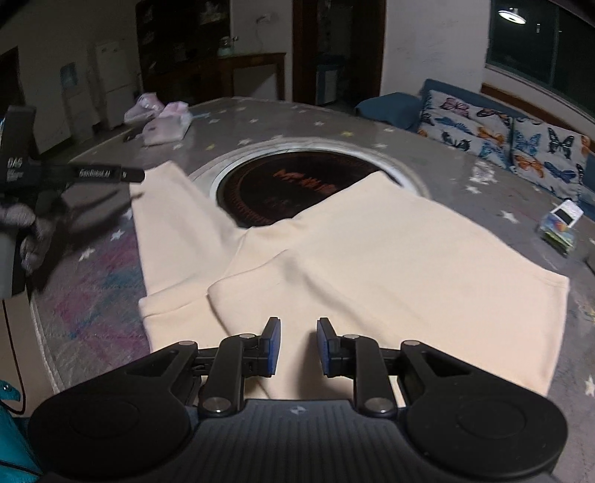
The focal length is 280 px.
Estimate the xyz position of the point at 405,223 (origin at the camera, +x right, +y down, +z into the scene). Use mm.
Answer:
(111, -36, 269)

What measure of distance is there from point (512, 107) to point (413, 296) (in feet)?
7.215

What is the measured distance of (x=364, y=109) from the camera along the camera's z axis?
1.239 metres

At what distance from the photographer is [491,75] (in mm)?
1440

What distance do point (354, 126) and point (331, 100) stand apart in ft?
10.397

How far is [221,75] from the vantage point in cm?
179.7

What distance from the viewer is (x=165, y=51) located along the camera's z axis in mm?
2871

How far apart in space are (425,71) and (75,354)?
2301 mm

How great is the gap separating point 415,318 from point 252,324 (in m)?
0.116

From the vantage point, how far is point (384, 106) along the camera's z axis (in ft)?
4.108

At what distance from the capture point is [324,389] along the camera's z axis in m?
0.149

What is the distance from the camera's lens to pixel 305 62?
2.140m

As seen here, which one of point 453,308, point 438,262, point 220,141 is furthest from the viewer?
point 220,141

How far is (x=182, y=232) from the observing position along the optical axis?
265 mm

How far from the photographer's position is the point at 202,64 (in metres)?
1.873

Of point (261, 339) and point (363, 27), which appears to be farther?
point (363, 27)

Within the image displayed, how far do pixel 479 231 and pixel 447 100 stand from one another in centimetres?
173.9

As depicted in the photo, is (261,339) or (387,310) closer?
(261,339)

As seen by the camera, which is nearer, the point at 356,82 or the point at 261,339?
the point at 261,339

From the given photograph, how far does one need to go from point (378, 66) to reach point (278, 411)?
2.356 m

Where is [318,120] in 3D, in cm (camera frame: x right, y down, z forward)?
(4.6, -29.6, 54.4)

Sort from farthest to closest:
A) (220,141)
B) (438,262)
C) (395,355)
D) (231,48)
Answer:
(231,48), (220,141), (438,262), (395,355)

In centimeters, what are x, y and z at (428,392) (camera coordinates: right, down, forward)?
(3.2, 3.3, 5.6)
